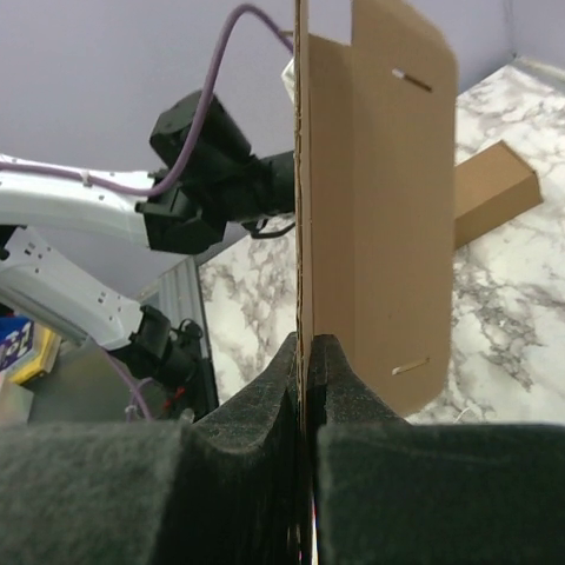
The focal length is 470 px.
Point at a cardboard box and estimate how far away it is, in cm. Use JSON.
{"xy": [497, 183], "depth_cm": 61.7}
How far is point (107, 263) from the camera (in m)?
0.920
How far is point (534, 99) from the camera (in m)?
0.756
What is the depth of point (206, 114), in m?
0.376
